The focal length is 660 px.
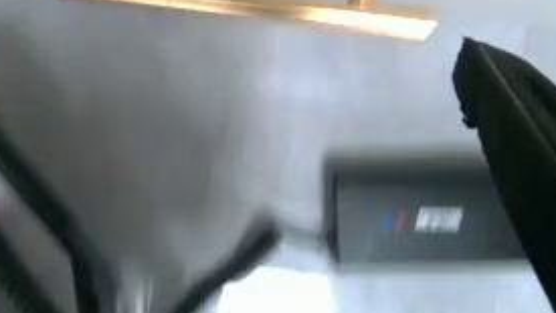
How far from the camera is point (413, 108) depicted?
73.5cm

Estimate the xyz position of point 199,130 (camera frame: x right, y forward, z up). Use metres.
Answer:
(-0.085, 0.705, 0.028)

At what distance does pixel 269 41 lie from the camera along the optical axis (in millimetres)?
697

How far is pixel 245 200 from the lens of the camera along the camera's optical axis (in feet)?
2.42

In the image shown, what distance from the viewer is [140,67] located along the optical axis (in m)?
0.69

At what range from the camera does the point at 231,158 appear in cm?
71.5

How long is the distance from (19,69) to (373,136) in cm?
38.5

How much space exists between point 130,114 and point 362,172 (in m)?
0.25

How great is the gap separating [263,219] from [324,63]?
0.592ft

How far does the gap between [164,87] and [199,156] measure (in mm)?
82

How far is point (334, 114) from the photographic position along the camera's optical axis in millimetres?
722

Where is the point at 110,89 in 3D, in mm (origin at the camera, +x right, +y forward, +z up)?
(-180, 693, 71)

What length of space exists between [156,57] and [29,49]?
0.462 feet

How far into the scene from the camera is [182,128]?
2.306 feet

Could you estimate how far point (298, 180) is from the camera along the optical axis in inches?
28.97

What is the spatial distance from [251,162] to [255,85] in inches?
3.25

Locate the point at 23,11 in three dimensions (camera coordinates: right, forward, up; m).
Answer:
(-0.278, 0.681, 0.158)

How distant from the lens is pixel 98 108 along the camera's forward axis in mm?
693
